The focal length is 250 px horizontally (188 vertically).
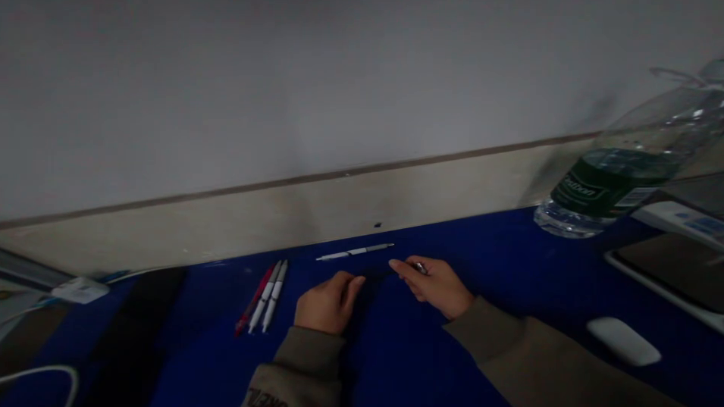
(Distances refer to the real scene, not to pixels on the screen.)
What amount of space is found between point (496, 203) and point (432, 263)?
259 millimetres

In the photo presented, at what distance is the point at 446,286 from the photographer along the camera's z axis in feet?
1.037

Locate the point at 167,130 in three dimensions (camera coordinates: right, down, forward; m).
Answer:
(-0.265, -0.130, 0.333)

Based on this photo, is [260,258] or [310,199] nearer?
[310,199]

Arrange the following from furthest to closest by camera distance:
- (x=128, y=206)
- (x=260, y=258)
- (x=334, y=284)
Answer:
(x=260, y=258)
(x=128, y=206)
(x=334, y=284)

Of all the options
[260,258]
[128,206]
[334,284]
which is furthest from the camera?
[260,258]

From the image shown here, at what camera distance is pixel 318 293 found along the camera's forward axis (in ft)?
1.026

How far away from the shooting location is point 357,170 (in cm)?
38.0

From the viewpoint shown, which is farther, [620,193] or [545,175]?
[545,175]

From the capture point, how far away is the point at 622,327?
0.997ft

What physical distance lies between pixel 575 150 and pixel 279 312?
0.591 metres

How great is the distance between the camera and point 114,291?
1.401ft

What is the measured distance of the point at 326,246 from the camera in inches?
18.46

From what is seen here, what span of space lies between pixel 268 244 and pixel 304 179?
0.189m

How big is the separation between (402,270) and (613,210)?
0.331m

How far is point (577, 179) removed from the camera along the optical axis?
0.380 meters

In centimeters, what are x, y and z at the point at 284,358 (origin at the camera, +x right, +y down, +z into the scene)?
(-8.9, 23.4, 27.5)

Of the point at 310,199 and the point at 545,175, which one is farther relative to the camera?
the point at 545,175

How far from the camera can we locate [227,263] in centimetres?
45.8

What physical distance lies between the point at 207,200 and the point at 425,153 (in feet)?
1.132

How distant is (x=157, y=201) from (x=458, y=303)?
18.02 inches

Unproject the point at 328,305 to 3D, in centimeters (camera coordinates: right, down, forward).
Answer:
(-4.2, 16.8, 30.0)

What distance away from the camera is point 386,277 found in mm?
393
